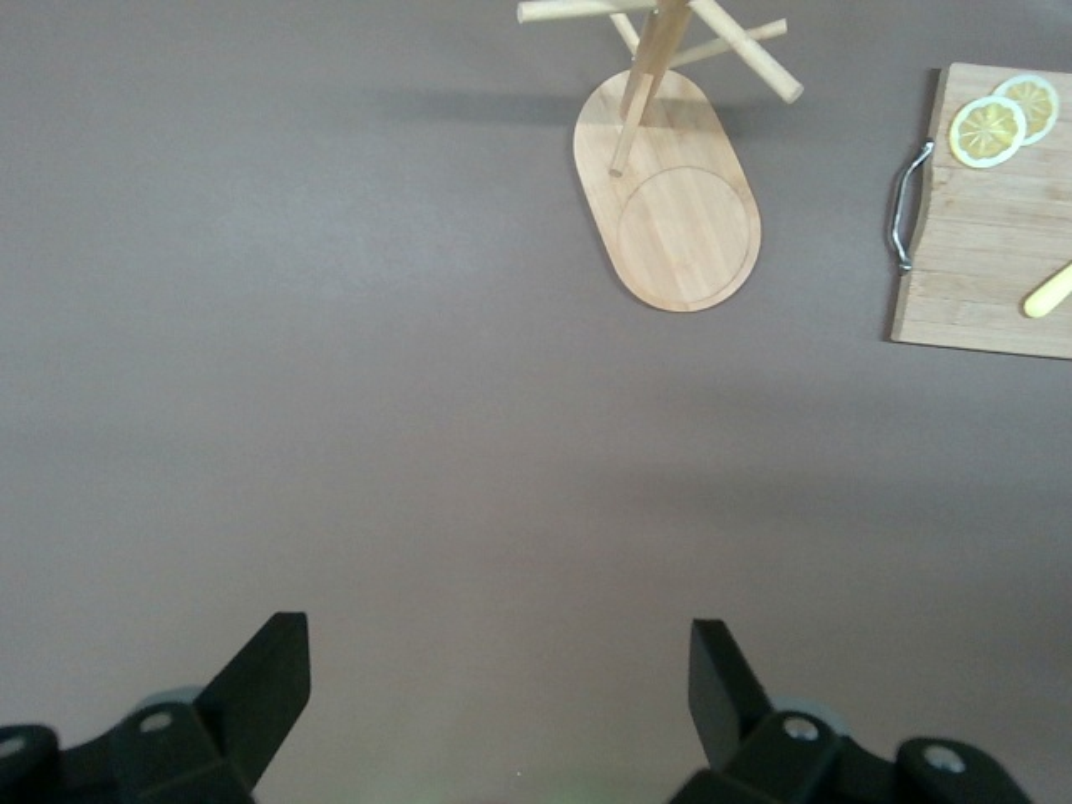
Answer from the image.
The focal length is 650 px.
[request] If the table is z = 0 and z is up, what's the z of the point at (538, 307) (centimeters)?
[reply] 0.0
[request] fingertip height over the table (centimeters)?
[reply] 46.4
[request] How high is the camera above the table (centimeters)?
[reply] 61.7
